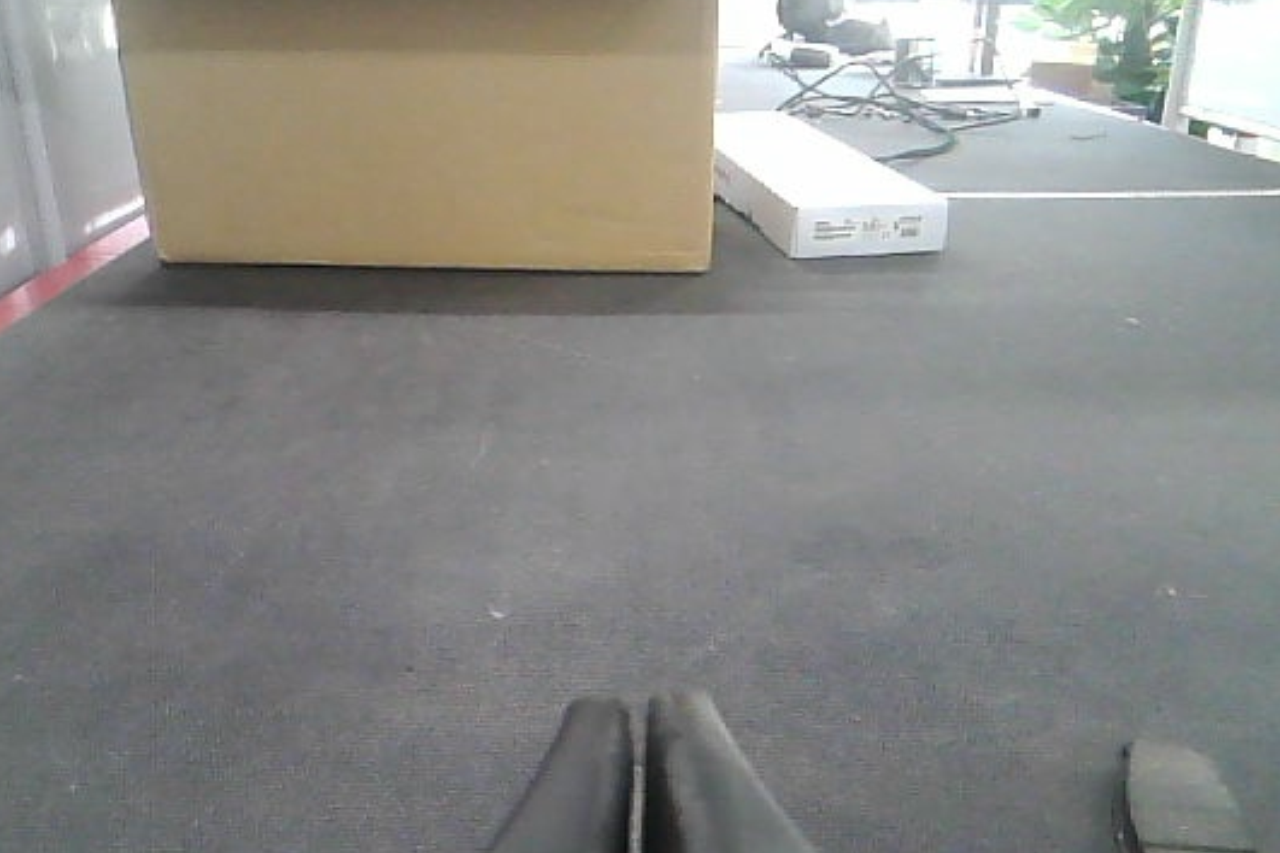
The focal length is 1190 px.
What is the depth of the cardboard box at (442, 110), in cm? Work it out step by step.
Physical span ~ 44.9 cm
Edge pixels: (131, 110), (712, 110)
Apparent span = 712 - 131 = 581 px
Distance from the camera = focal length * physical span / apparent span = 1190 * 44.9 / 581 = 92.0 cm
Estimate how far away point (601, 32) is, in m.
0.91
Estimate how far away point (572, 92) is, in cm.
92.3
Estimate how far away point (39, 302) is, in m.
0.89
